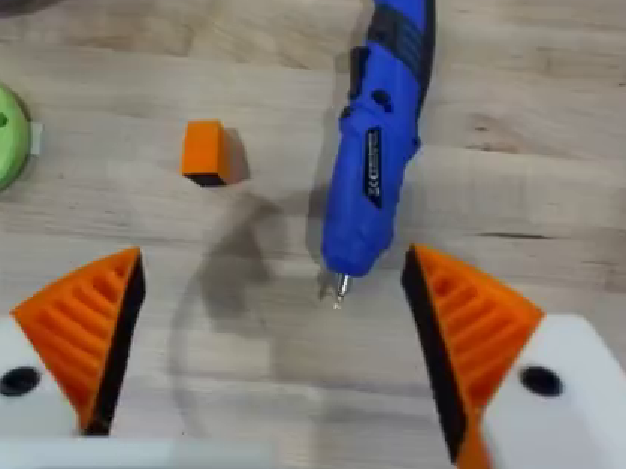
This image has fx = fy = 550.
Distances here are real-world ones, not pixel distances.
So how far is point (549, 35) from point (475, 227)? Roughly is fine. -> Close to 0.15 meters.
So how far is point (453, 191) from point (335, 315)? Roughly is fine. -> Close to 0.12 meters.
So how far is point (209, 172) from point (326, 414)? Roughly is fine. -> Close to 0.20 meters.
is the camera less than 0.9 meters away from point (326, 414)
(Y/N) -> Y
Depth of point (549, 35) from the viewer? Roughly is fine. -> About 0.40 meters.
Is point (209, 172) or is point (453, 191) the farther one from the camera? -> It's point (453, 191).
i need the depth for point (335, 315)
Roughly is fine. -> Point (335, 315) sits about 0.39 meters away.
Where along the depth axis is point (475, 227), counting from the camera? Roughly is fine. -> 0.40 meters or so.
